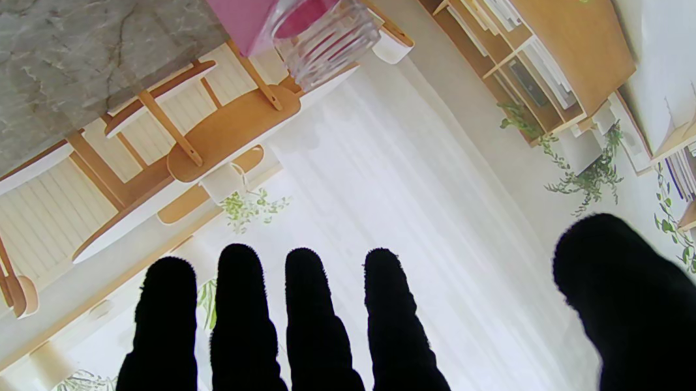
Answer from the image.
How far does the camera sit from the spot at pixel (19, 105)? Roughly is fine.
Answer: 29 centimeters
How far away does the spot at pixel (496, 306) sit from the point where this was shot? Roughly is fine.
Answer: 45 centimeters
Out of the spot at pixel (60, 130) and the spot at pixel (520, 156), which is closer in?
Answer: the spot at pixel (60, 130)
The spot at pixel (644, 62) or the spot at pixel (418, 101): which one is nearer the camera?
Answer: the spot at pixel (418, 101)
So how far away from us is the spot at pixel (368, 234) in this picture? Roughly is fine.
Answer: 44 centimeters
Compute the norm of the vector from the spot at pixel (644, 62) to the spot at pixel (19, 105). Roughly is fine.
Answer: 82 centimeters
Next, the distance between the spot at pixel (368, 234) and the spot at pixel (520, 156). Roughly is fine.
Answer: 24 centimeters
